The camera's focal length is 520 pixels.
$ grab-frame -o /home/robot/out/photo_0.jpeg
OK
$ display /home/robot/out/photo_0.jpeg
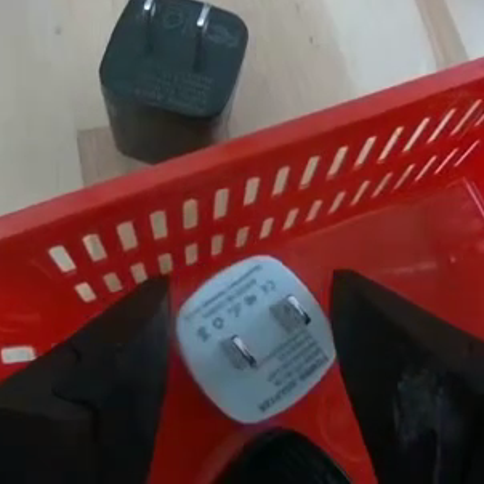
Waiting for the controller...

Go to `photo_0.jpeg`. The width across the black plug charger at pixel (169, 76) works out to 3.2 centimeters.
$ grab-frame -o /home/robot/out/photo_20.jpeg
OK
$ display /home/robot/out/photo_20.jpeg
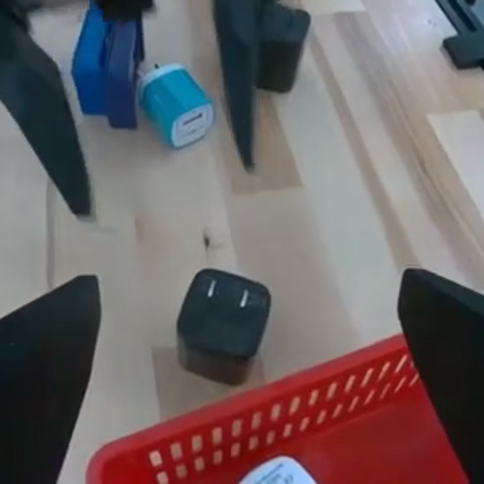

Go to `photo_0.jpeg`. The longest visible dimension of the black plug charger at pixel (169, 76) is 4.7 centimeters.
